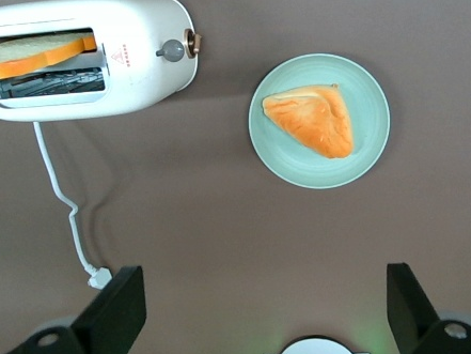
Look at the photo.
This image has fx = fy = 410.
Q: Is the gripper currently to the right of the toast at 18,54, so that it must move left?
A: yes
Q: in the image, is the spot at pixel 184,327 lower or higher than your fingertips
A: In the image, the spot at pixel 184,327 appears lower than the fingertips.
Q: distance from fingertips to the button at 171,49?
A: 33.5 centimetres from the fingertips.
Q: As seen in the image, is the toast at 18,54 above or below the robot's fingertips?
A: The toast at 18,54 appears above the robot's fingertips in the image.
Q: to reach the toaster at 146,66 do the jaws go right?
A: no
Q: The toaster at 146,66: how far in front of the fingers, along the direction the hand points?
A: 28.9 centimetres along the approach axis.
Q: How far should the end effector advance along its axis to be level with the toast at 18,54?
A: Roughly 25.1 centimetres ahead of the tips.
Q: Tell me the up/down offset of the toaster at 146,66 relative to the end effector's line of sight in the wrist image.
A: Move 7.3 centimetres up.
